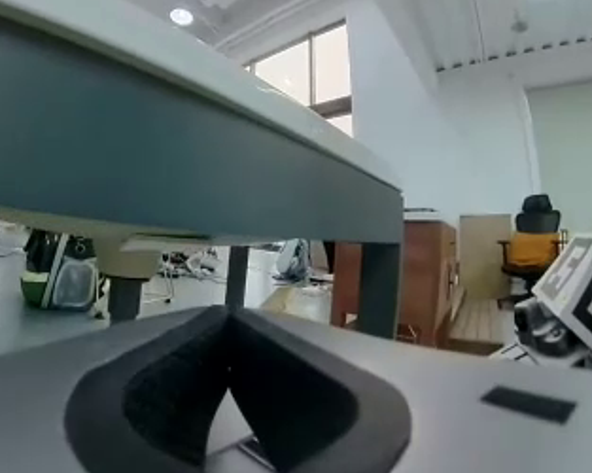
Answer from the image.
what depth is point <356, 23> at Close to 410.9 centimetres.
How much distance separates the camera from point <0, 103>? Looks like 6.8 centimetres.
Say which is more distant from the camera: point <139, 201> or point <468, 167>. Point <468, 167>.
